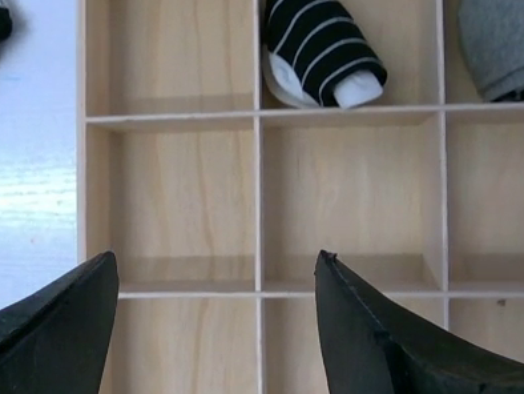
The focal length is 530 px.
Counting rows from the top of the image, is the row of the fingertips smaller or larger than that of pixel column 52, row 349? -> smaller
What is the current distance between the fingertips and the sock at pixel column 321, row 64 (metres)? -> approximately 0.191 metres
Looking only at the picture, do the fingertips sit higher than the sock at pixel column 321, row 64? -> no
